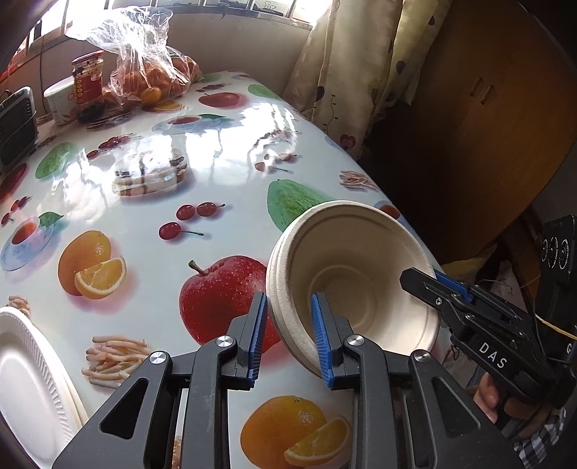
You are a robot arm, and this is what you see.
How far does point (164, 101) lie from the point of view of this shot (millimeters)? Somewhere near 316 mm.
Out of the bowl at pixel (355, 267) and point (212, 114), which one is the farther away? Point (212, 114) is the more distant one.
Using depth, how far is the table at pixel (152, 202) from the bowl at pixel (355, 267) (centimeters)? The distance is about 20.2 cm.
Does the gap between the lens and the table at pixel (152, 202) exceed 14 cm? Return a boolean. true
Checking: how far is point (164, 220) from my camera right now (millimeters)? That's 182 mm.
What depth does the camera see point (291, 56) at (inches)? The camera is 21.5 in from point (291, 56).
